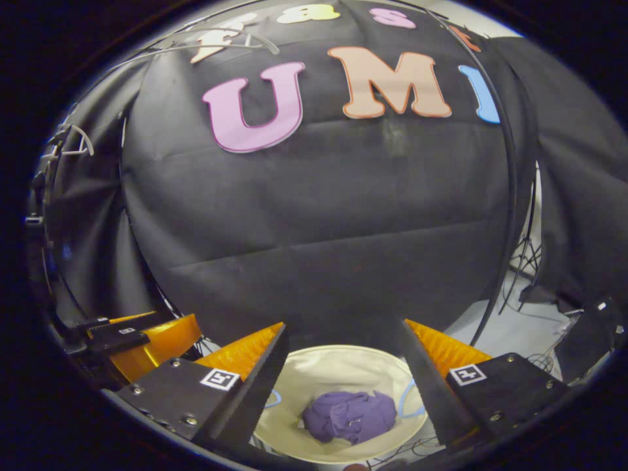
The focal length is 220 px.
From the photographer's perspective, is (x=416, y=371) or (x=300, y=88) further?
(x=300, y=88)

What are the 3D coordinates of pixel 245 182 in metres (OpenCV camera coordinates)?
(-0.177, -0.151, 0.500)

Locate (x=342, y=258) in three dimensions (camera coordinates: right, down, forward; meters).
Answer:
(0.076, 0.069, 0.553)

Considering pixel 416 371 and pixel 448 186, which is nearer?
pixel 416 371

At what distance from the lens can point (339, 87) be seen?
41.3 cm

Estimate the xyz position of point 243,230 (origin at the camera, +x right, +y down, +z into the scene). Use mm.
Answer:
(-188, -15, 530)

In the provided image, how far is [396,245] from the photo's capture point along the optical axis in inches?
21.31

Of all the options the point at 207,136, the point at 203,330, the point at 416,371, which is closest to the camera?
the point at 416,371

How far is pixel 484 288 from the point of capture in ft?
2.051

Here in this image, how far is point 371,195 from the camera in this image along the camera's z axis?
1.658 ft

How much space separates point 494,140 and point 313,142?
598 millimetres

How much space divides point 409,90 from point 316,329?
0.878 m

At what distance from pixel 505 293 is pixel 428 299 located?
86.2 centimetres

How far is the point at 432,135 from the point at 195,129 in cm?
66.3

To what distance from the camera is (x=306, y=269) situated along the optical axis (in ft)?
1.844

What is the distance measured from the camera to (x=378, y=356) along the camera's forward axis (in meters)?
0.420

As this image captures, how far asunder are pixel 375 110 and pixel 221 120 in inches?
16.31

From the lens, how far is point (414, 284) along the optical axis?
1.916ft

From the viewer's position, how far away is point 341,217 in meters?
0.522

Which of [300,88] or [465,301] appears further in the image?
[465,301]

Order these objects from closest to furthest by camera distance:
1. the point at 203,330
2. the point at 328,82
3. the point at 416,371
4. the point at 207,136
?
the point at 416,371 < the point at 328,82 < the point at 207,136 < the point at 203,330

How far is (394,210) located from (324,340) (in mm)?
538

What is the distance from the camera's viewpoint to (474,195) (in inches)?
19.32
